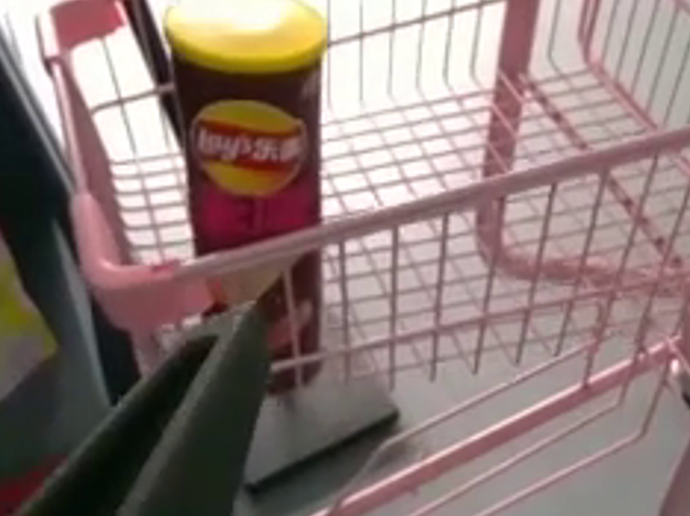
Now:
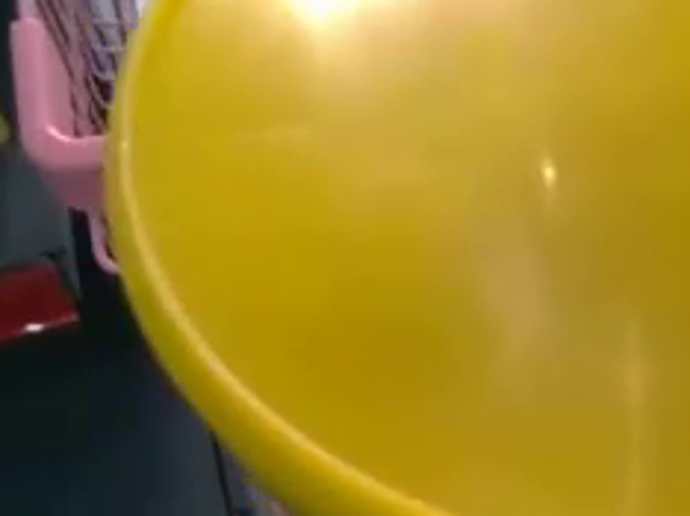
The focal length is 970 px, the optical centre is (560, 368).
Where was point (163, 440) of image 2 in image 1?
out of view
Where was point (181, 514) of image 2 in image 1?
out of view
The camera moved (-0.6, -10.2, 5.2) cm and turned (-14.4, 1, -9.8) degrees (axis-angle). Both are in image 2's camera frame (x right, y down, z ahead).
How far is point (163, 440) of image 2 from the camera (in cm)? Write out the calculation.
Match in image 1: out of view, so can't triangulate
Estimated depth ≈ 93.2 cm
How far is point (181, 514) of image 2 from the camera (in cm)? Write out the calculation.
Match in image 1: out of view, so can't triangulate
Estimated depth ≈ 90.7 cm
